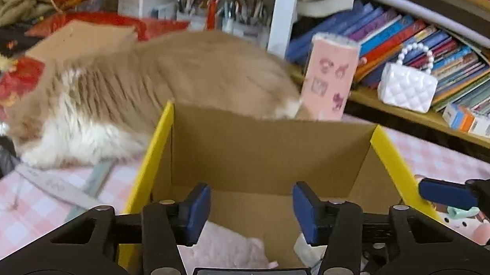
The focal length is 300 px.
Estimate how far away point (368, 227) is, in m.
0.087
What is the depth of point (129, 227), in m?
0.086
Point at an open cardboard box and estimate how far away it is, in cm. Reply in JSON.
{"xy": [268, 153], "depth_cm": 32.8}
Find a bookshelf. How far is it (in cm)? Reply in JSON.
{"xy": [449, 12], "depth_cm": 53.9}
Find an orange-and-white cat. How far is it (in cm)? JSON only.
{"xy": [149, 90], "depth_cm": 39.7}
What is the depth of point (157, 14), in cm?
75.9
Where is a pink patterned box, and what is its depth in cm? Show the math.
Position in the image: (329, 78)
Endpoints: (305, 73), (351, 83)
Apparent span = √((351 − 305)² + (83 − 73)²) = 47 px
Actual span ≈ 8.0 cm
Depth = focal length × actual span ÷ apparent span = 300 × 8.0 ÷ 47 = 51.1 cm
